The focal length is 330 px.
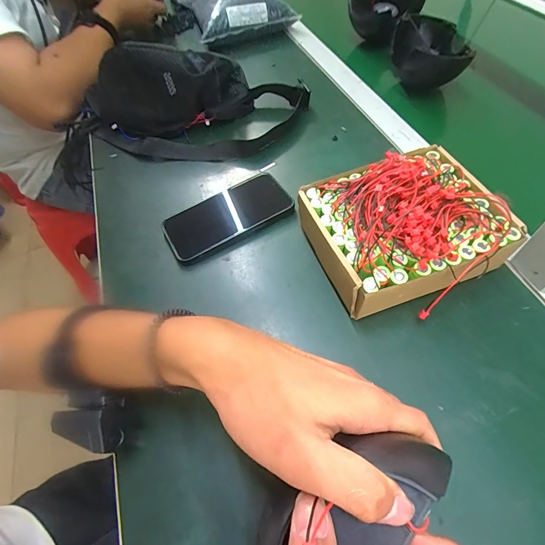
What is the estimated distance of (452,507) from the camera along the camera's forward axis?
22.8 centimetres

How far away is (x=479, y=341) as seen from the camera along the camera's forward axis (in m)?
0.286

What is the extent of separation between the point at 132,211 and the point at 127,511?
307mm

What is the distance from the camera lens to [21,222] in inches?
55.81

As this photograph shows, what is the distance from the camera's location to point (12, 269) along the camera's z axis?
4.791ft

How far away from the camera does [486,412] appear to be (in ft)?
0.845

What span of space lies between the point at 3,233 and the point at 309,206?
167.0 centimetres

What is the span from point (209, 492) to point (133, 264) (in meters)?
0.242

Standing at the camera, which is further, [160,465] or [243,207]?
[243,207]

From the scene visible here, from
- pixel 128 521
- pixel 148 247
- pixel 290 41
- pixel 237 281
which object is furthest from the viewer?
pixel 290 41

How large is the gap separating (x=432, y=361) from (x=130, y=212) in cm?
36.7

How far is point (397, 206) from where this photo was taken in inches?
11.47

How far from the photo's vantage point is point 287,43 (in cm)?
61.4

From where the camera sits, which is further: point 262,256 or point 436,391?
point 262,256

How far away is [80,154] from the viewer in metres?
0.618

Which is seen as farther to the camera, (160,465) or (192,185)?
(192,185)

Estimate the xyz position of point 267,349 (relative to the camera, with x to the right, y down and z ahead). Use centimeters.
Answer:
(-0.3, 4.5, 19.2)

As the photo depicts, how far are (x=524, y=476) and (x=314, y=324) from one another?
0.614ft

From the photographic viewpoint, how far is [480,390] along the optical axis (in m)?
0.266

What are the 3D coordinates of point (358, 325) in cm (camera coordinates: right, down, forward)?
(7.9, 4.9, 30.5)

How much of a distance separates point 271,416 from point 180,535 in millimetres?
147

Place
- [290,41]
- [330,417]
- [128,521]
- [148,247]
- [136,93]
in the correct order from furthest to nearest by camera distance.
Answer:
1. [290,41]
2. [136,93]
3. [148,247]
4. [128,521]
5. [330,417]

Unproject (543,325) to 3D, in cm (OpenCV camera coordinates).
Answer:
(23.8, 4.7, 29.0)
